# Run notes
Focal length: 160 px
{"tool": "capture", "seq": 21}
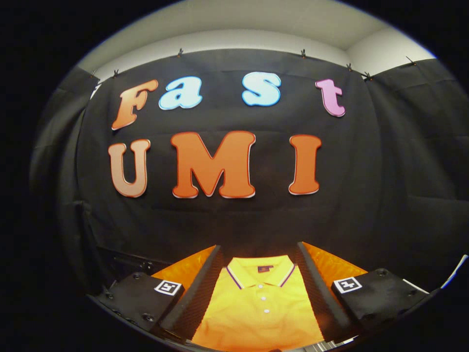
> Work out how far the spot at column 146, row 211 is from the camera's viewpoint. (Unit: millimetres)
747 millimetres.
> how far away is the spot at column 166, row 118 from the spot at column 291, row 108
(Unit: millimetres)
652 millimetres.
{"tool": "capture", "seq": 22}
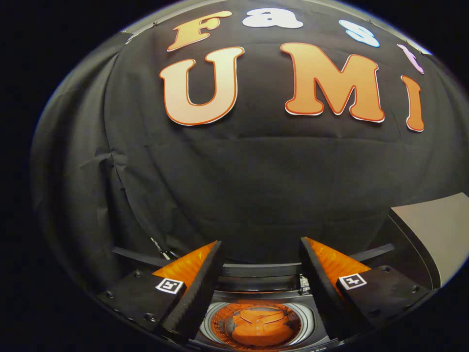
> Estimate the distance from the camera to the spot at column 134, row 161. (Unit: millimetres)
585 millimetres.
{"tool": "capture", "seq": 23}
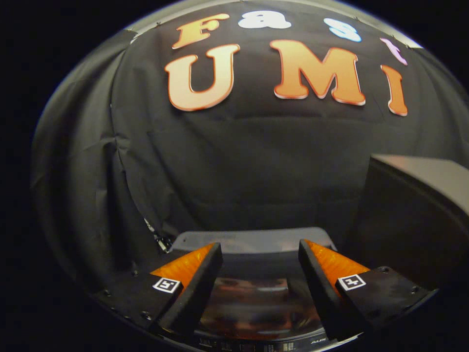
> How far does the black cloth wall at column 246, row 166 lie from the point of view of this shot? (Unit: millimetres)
600 millimetres.
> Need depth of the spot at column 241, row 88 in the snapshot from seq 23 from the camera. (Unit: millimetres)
492 millimetres.
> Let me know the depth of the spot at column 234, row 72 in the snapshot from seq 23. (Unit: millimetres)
469 millimetres.
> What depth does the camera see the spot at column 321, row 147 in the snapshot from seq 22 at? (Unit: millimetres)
444 millimetres.
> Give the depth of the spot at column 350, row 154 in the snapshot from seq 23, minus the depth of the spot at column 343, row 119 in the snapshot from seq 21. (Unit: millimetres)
-216 millimetres.
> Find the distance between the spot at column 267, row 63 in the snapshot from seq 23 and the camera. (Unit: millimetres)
429 millimetres.
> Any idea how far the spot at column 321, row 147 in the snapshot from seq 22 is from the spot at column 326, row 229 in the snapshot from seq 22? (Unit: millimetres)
395 millimetres.
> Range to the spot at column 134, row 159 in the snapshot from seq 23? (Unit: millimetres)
627 millimetres.
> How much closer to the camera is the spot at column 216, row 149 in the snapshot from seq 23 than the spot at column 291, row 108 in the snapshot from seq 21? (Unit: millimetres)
113 millimetres.
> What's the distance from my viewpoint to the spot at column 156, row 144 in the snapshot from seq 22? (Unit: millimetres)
572 millimetres.
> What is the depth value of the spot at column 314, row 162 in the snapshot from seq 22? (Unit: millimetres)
468 millimetres.
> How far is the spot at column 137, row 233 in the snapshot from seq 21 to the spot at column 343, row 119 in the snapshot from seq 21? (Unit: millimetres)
1476 millimetres.
